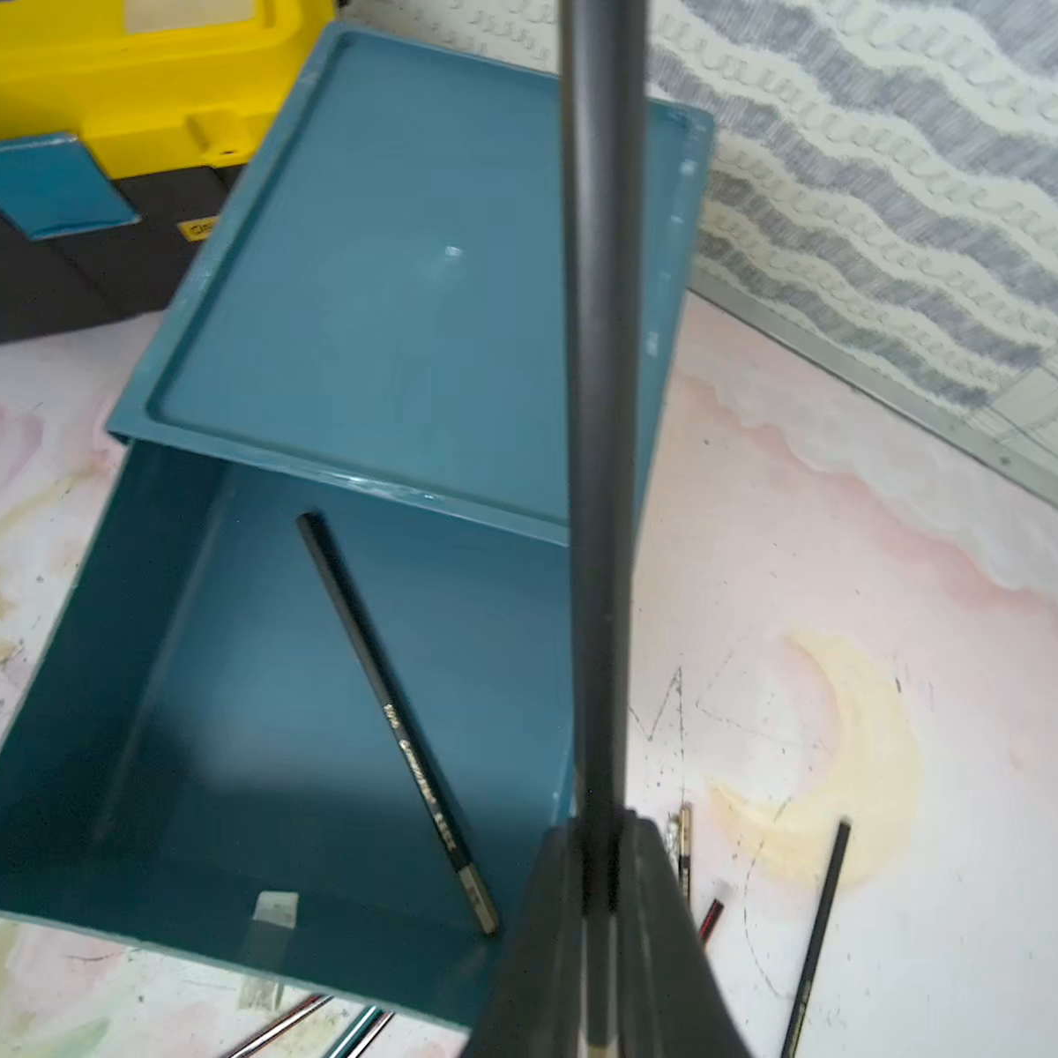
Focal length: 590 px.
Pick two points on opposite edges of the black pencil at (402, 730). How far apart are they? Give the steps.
Real size: about 17.7 cm
Endpoints: (306, 514), (494, 933)
Size in pixels = sqrt((494 - 306)^2 + (933 - 514)^2) = 459 px
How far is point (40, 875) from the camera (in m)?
0.194
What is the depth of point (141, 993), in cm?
33.5
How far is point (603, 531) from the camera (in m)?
0.064
